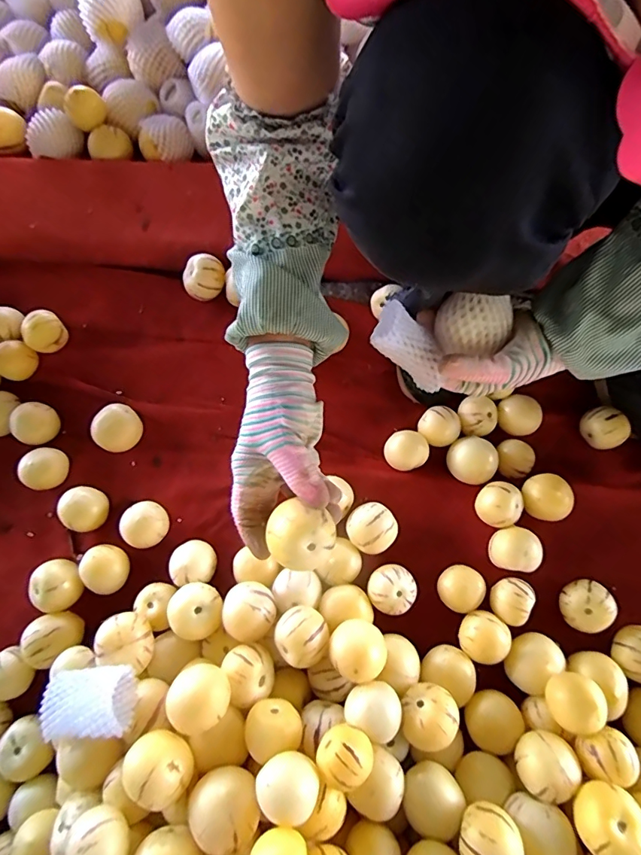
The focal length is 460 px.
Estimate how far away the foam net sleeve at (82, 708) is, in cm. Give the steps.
Opposite edges: (40, 703), (136, 703)
True size ≈ 8.5 cm
Size in the image = 136 - 40 = 96 px
Depth = focal length * true size / size in the image = 460 * 8.5 / 96 = 40.7 cm
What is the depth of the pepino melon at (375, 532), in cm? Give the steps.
Opposite edges: (345, 528), (398, 528)
True size ≈ 5.7 cm
Size in the image = 398 - 345 = 53 px
Depth = focal length * true size / size in the image = 460 * 5.7 / 53 = 49.5 cm
